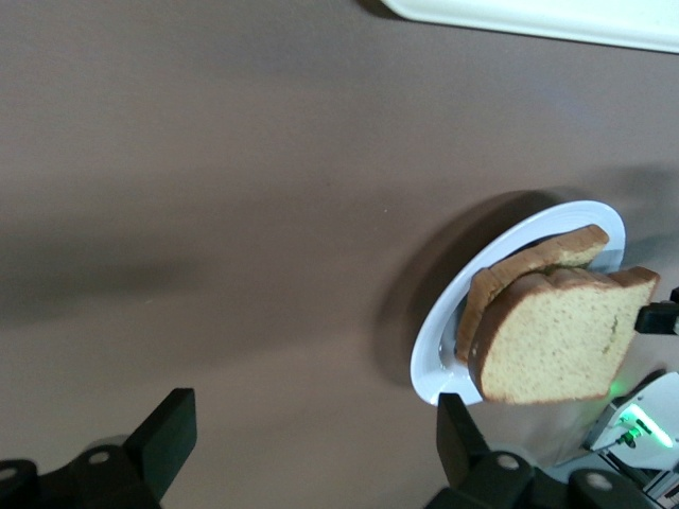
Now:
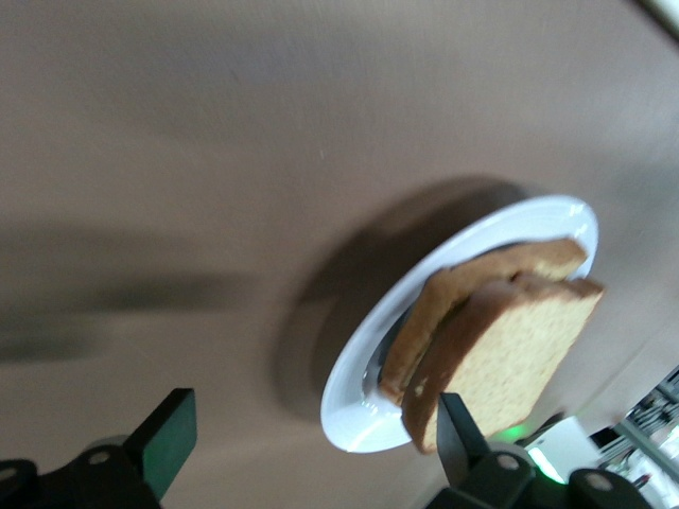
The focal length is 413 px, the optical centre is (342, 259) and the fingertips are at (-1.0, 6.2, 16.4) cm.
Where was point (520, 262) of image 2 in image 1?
[546, 254]
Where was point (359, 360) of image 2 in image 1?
[433, 337]
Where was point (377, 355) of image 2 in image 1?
[451, 333]
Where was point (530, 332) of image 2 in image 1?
[567, 313]
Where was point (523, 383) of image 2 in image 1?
[580, 357]
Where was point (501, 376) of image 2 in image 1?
[547, 347]
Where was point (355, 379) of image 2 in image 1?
[433, 351]
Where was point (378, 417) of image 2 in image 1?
[454, 379]
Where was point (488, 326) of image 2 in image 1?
[515, 306]
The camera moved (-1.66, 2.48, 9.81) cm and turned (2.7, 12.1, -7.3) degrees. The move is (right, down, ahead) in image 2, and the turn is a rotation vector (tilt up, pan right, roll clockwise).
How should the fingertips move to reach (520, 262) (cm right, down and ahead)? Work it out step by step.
Match in image 1: (546, 254)
Lens distortion: small
Corrected for the turn = (546, 254) rotated by (-2.7, -12.1, 7.3) degrees = (445, 292)
Disparity in x = 445 - 520 = -75 px
Pixels from centre = 445 - 342 = 103 px
Depth = (focal length · move right - pixels from centre · move ahead) / disparity = (413 · (-1.66) - 103 · 9.81) / (-75) = (-685.58 - 1010.43) / (-75) = -1696.01 / (-75) = 22.6 cm
Right of the camera = (x - centre x) · depth / focal length = (520 - 342) · 22.6 / 413 = 9.7 cm
Down from the camera = (y - centre y) · depth / focal length = (262 - 259) · 22.6 / 413 = 0.2 cm
From the fingertips = (right, down, depth) - fingertips = (9.7, 0.2, 22.6) - (-1.0, 6.2, 16.4) = (10.7, -6.0, 6.2) cm
If I closed now, would that point be between the fingertips? no
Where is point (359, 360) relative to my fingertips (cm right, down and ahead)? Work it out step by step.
Match in image 1: (433, 337)
Lens distortion: small
Corrected for the turn = (433, 337) rotated by (-2.7, -12.1, 7.3) degrees = (333, 361)
Disparity in x = 333 - 359 = -26 px
Pixels from centre = 333 - 342 = -9 px
Depth = (focal length · move right - pixels from centre · move ahead) / disparity = (413 · (-1.66) - (-9) · 9.81) / (-26) = (-685.58 - (-88.29)) / (-26) = -597.29 / (-26) = 23.0 cm
Right of the camera = (x - centre x) · depth / focal length = (359 - 342) · 23.0 / 413 = 0.9 cm
Down from the camera = (y - centre y) · depth / focal length = (360 - 259) · 23.0 / 413 = 5.6 cm
From the fingertips = (right, down, depth) - fingertips = (0.9, 5.6, 23.0) - (-1.0, 6.2, 16.4) = (1.9, -0.6, 6.6) cm
If I closed now, would that point be between the fingertips? no
